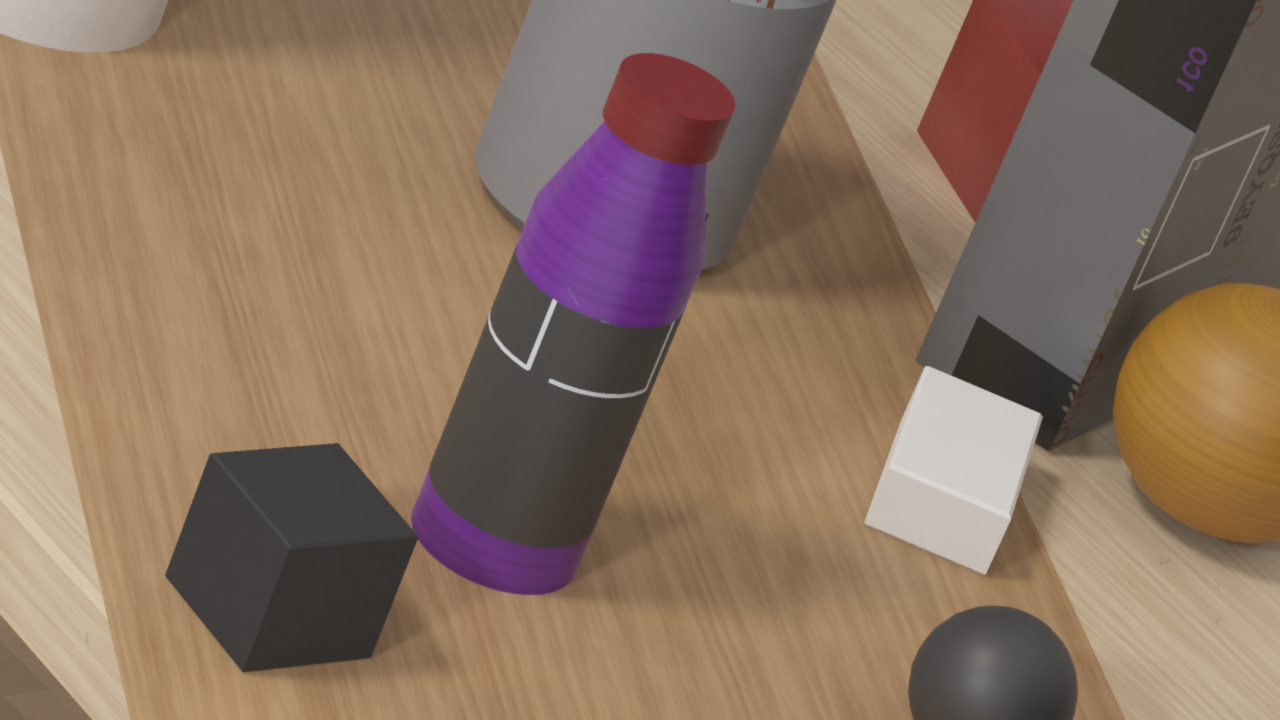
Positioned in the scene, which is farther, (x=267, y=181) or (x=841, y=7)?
(x=841, y=7)

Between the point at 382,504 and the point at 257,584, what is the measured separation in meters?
0.04

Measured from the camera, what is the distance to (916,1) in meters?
1.76

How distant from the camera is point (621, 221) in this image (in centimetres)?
132.8

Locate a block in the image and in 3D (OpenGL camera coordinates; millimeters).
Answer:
(954, 470), at (85, -30, -1467)

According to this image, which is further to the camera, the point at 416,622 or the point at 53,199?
the point at 53,199

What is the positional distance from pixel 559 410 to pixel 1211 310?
0.24m

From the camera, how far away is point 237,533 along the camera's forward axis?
51.37 inches

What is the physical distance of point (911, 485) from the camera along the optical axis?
1.46m

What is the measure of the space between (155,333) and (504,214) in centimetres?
15.3

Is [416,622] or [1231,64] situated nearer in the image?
[416,622]

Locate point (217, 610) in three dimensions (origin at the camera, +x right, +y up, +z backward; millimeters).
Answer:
(-102, -60, -1313)

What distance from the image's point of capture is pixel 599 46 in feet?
4.93

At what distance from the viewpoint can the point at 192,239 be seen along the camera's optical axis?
1472 millimetres

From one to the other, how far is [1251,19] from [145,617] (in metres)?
0.36

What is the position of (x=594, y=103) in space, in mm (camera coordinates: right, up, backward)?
(-13, 71, -1508)

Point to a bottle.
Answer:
(576,336)

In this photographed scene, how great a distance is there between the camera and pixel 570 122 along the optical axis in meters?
1.51

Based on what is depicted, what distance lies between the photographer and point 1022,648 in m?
1.36
